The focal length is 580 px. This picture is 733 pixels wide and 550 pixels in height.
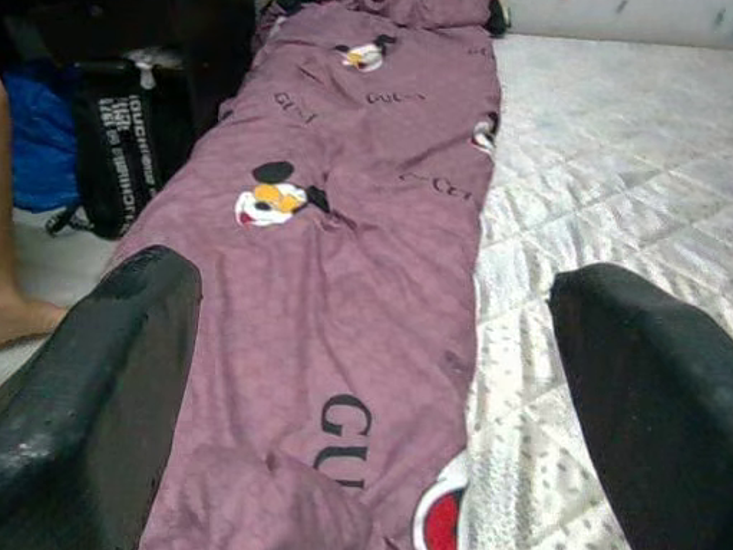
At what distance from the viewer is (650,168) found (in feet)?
2.82

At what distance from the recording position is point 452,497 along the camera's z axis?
0.44 meters

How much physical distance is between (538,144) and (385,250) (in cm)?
38.9

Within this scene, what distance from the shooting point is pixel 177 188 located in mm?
757

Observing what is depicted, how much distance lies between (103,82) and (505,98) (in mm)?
778

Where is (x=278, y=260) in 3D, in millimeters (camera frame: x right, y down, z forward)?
(-98, -16, 651)

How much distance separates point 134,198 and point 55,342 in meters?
1.29

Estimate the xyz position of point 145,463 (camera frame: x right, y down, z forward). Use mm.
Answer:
(-29, 25, 76)

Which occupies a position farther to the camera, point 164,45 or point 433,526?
point 164,45

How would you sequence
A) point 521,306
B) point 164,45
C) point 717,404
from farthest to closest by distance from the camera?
1. point 164,45
2. point 521,306
3. point 717,404

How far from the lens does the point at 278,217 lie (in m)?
0.71

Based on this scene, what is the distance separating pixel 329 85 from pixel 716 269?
618 millimetres

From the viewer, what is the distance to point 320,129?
86.9 cm

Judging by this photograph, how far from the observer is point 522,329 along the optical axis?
0.61m

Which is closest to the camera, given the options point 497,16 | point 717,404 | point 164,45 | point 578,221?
point 717,404

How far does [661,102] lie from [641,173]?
10.35 inches

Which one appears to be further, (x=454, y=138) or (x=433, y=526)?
(x=454, y=138)

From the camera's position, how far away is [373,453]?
46.4cm

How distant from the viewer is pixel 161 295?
79 millimetres

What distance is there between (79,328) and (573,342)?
0.248ft

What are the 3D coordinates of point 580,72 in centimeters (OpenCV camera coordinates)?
(40.5, -38.4, 112.5)

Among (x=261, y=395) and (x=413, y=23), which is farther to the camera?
(x=413, y=23)

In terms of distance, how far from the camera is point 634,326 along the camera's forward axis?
7.9cm
